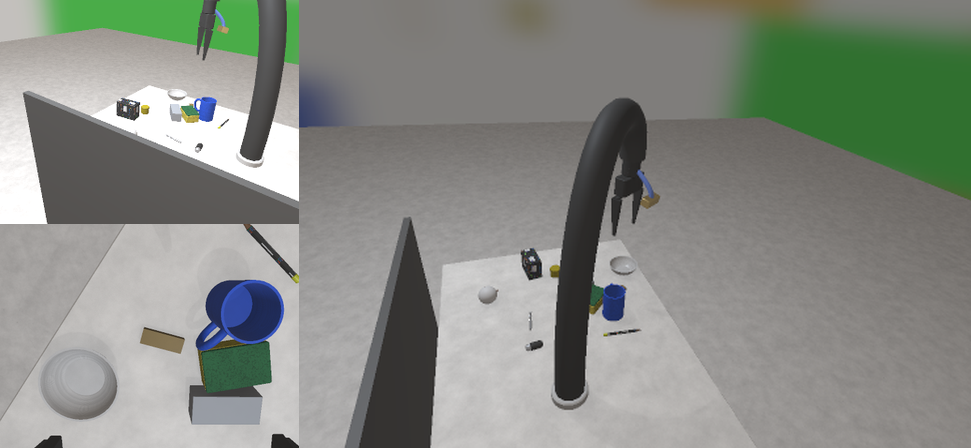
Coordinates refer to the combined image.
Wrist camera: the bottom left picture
distance, fingertips to the sponge at x=235, y=365:
232 millimetres
hand lateral shift for the block at x=162, y=340:
7 millimetres left
